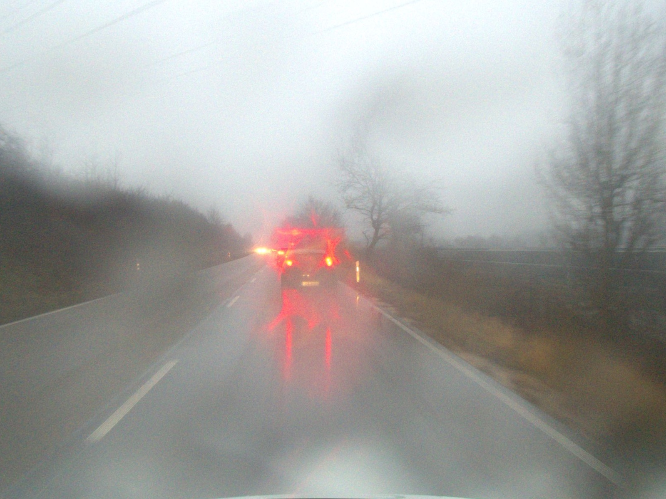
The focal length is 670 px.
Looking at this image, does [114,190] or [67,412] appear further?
[114,190]

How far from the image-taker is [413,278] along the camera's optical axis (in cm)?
3239

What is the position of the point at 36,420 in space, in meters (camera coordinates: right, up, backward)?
(-2.73, -1.50, -6.13)

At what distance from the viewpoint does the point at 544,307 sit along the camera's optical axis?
20.5 metres

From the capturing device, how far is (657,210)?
14.9m

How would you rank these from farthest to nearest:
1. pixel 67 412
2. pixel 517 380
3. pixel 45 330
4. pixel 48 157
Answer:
pixel 48 157, pixel 45 330, pixel 517 380, pixel 67 412

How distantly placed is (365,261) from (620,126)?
611 inches

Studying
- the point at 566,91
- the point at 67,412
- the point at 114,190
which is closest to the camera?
the point at 67,412

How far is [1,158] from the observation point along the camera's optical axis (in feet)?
80.6

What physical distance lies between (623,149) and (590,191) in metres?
1.12

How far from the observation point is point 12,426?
18.8 ft

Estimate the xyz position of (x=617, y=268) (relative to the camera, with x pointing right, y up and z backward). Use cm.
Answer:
(654, -40, -1561)

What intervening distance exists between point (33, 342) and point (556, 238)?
41.6 ft

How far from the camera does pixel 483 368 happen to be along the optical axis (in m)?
9.05

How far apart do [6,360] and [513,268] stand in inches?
652

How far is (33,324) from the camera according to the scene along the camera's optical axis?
13758 mm

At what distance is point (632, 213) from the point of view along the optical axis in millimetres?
15607

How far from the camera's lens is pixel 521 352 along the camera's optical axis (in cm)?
991

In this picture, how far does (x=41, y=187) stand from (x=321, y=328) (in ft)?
54.4

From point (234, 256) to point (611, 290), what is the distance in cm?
6532

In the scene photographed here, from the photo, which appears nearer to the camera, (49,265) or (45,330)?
(45,330)

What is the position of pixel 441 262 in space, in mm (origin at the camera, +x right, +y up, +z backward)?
(4646, -524, -28932)
